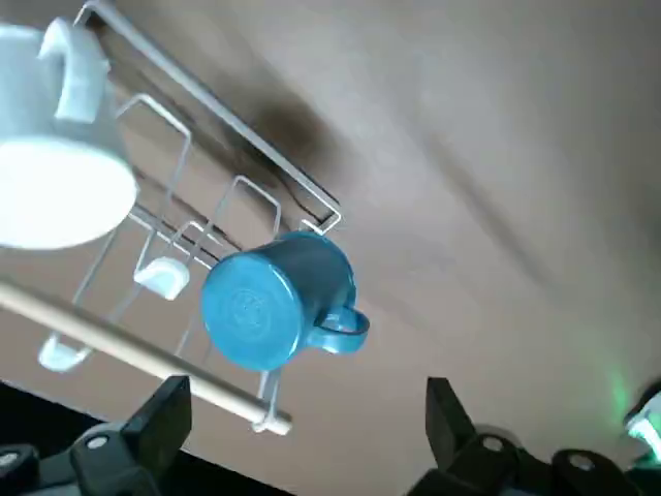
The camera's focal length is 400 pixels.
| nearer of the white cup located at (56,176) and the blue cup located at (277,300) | The white cup |
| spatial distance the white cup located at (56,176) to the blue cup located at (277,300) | 0.106 m |
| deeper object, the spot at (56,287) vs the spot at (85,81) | The spot at (56,287) |
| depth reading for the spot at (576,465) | 0.088 m |
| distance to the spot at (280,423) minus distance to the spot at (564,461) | 0.147 m |
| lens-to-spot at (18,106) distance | 0.145 m |
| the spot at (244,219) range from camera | 0.354 m |
